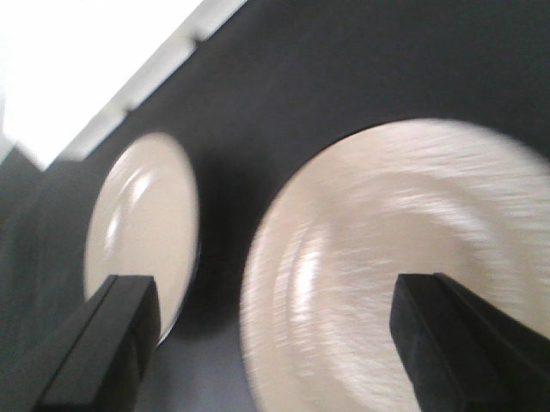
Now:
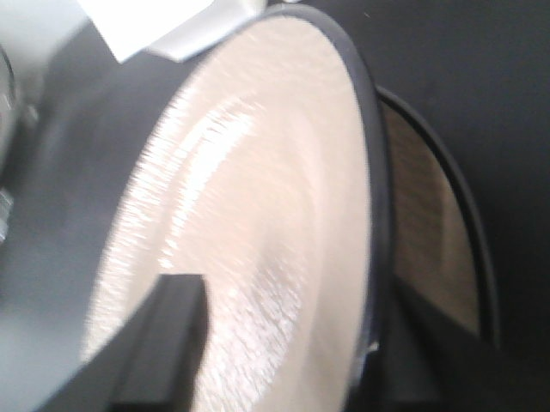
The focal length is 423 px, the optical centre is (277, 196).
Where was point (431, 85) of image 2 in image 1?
[184, 125]
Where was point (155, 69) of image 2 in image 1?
[64, 173]
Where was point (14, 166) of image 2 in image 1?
out of view
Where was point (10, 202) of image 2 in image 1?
out of view
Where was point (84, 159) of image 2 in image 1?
[34, 251]
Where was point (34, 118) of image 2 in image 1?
out of view
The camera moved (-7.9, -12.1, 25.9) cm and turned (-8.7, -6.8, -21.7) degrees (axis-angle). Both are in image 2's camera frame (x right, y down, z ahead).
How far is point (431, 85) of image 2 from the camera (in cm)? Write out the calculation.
Match in image 1: (184, 125)
Lens distortion: small
Without the rotation = (184, 125) rotated by (8.7, 6.8, 21.7) degrees = (277, 39)
Shift in x = 277 - 431 = -154 px
Pixels from centre = 277 - 277 = 0 px
Depth = (focal length × move right - pixels from centre × move ahead) / shift = (423 × (-7.9) - 0 × 25.9) / (-154) = (-3341.7 - 0) / (-154) = -3341.7 / (-154) = 21.7 cm
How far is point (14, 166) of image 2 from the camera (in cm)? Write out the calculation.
Match in image 1: out of view, so can't triangulate
Depth by eye ≈ 80.9 cm
